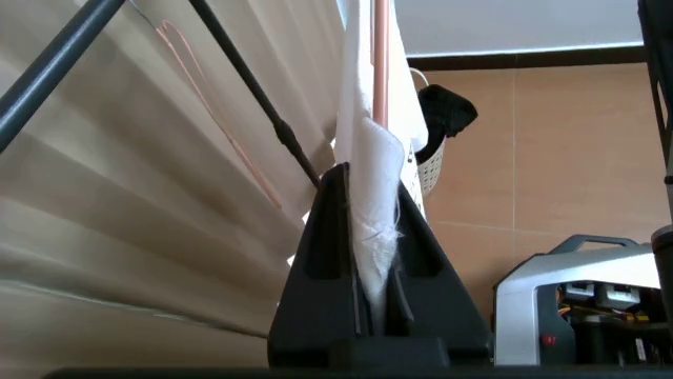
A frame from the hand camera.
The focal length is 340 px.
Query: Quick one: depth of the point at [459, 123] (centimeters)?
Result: 112.7 centimeters.
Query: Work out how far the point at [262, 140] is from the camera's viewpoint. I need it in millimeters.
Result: 993 millimeters.
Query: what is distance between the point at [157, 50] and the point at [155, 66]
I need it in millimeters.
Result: 33 millimeters.
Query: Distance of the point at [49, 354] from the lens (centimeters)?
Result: 53.2 centimeters.
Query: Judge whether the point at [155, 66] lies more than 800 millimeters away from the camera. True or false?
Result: False.
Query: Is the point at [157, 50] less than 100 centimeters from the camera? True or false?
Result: True.
